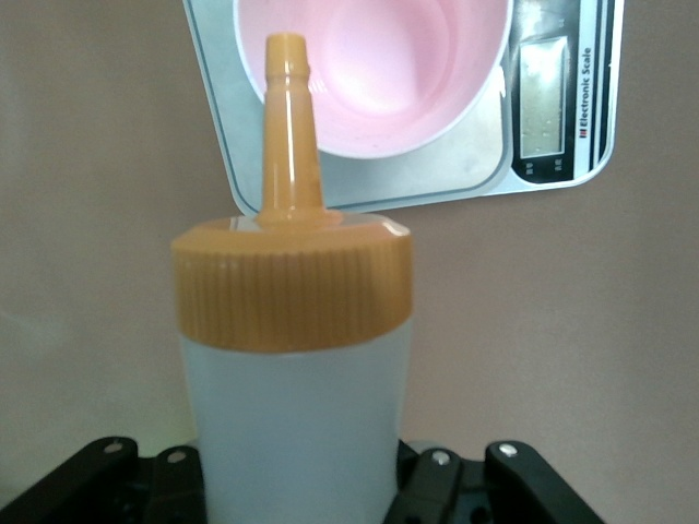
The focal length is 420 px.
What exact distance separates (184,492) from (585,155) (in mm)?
226

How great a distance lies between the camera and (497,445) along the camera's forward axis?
10.5cm

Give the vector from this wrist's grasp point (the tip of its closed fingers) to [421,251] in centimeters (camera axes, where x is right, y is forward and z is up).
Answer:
(5.4, 10.1, 6.7)

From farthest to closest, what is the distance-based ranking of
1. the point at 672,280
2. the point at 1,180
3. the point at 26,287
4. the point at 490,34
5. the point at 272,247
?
the point at 26,287
the point at 1,180
the point at 672,280
the point at 490,34
the point at 272,247

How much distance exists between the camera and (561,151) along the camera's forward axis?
0.708ft

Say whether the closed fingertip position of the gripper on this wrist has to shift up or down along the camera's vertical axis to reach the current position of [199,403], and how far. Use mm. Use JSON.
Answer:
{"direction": "up", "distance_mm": 32}

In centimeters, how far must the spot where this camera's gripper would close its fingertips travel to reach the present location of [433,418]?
17.0

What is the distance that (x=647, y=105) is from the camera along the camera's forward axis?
221 mm

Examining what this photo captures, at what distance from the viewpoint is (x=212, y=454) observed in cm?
8.7

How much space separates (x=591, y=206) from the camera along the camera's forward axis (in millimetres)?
242

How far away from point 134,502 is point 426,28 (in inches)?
8.18

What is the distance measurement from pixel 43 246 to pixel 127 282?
0.07 m

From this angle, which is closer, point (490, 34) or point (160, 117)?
point (490, 34)

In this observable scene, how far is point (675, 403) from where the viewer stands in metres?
0.28

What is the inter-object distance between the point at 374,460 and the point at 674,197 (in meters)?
0.24

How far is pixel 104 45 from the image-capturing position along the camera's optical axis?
24.4 centimetres

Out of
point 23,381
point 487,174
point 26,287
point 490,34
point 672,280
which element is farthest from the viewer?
point 23,381

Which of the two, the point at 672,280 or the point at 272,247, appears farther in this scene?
the point at 672,280

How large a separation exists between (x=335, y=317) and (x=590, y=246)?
0.752 ft

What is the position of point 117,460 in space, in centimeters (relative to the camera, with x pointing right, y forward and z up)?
(-5.4, 9.6, -4.5)

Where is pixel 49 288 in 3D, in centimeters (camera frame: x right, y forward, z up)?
(-22.5, 31.1, -1.9)

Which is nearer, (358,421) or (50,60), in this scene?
(358,421)

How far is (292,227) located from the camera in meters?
0.08

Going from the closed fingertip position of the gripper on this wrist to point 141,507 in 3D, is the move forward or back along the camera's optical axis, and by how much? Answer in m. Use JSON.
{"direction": "back", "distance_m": 0.068}

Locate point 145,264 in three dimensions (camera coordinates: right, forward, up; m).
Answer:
(-0.144, 0.293, -0.001)

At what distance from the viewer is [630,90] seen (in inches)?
8.64

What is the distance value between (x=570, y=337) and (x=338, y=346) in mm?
247
